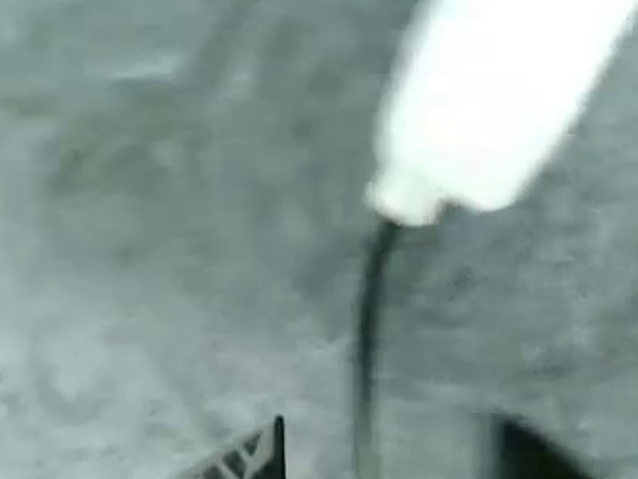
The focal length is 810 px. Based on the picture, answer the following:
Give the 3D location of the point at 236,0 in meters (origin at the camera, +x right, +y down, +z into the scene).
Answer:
(-0.012, -0.034, 0.120)

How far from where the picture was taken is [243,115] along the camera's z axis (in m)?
0.124

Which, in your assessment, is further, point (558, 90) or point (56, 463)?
point (56, 463)

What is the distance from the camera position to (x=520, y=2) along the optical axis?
10.0 cm

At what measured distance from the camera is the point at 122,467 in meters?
0.149

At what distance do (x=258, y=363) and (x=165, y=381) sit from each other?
0.057ft

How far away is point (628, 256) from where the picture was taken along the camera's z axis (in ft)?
0.396

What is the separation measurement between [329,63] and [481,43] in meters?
0.026

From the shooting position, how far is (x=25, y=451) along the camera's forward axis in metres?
0.152

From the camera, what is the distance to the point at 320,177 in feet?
0.410

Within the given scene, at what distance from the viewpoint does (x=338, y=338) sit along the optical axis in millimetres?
133

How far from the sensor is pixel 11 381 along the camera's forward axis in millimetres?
148

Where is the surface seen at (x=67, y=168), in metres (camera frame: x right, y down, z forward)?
(-0.040, -0.011, 0.131)

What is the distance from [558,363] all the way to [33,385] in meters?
0.092

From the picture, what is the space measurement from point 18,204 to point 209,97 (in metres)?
0.037

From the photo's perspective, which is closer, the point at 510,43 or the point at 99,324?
the point at 510,43

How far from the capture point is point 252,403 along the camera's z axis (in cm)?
13.9

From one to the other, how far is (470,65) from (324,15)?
0.084ft

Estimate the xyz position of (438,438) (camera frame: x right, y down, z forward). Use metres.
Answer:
(0.020, 0.034, 0.135)
